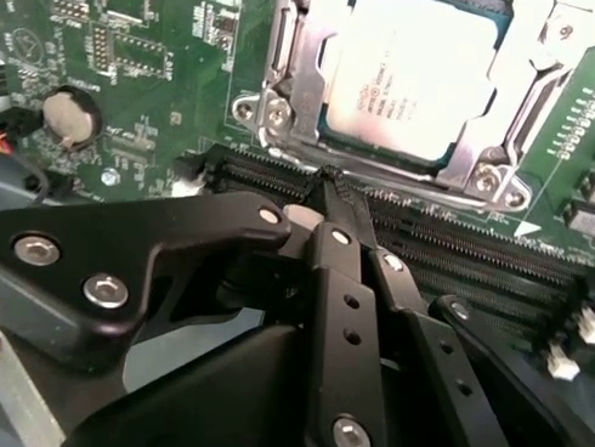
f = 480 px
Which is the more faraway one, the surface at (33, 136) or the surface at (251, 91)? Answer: surface at (33, 136)
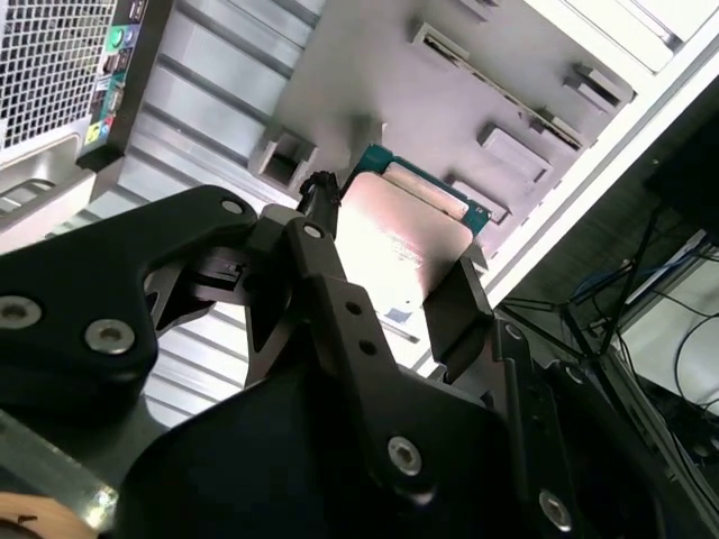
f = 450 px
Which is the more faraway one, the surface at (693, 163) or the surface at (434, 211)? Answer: surface at (693, 163)
